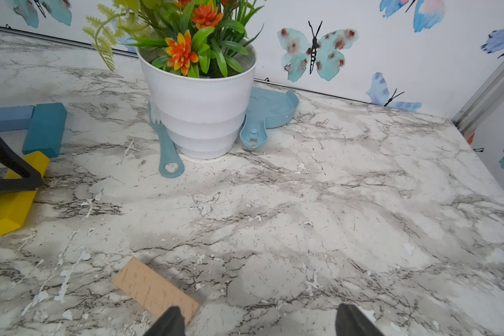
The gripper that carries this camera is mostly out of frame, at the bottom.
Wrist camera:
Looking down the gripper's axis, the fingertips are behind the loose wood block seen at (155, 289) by 7cm.
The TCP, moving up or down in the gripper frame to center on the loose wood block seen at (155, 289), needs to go 7cm down.
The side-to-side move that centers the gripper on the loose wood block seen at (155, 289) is 9cm left.
